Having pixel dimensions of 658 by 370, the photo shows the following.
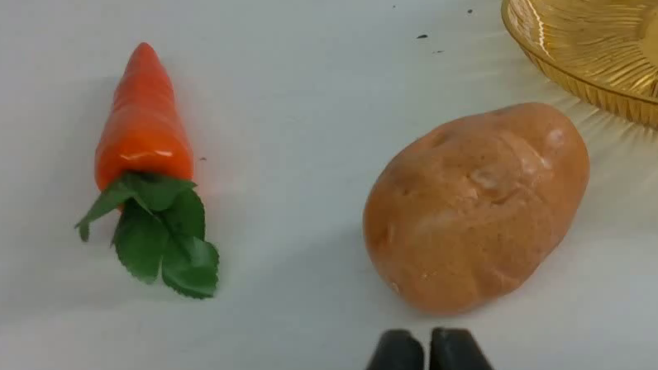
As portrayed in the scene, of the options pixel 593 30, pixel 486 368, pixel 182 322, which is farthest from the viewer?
pixel 593 30

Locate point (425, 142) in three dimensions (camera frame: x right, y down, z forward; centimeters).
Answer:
(3.4, -1.5, 26.3)

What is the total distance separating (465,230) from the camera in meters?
0.242

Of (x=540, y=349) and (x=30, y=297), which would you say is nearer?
(x=540, y=349)

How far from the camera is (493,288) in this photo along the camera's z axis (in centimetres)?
25.2

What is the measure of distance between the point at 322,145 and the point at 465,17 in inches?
5.38

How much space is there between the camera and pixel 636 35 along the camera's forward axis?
0.381 m

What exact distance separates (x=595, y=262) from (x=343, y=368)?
10.4 centimetres

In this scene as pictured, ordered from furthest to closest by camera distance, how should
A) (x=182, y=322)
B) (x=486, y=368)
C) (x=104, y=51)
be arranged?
(x=104, y=51) → (x=182, y=322) → (x=486, y=368)

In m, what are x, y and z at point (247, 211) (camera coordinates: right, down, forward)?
(-0.036, 0.012, 0.342)

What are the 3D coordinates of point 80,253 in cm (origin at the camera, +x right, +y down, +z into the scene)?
(-10.8, 3.0, 34.1)

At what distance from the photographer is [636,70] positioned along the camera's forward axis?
0.359 metres

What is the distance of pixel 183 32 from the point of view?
19.21 inches

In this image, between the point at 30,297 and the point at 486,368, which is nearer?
the point at 486,368

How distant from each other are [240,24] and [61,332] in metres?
0.242

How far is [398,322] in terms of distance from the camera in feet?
0.907

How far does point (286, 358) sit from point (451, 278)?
7.1cm

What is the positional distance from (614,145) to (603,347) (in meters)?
0.113

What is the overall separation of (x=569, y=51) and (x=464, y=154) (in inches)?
6.07

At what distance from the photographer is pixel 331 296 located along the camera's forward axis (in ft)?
0.962

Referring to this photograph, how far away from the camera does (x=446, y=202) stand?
9.55 inches

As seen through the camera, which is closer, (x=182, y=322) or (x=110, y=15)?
(x=182, y=322)

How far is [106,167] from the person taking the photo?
324mm
